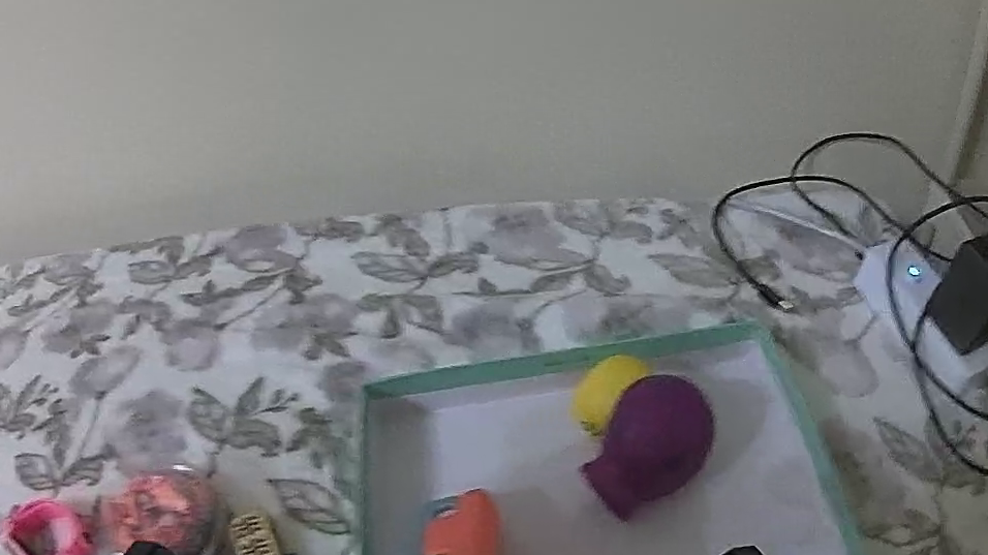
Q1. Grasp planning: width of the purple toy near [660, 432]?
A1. 6.6 cm

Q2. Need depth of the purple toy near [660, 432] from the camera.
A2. 26.9 cm

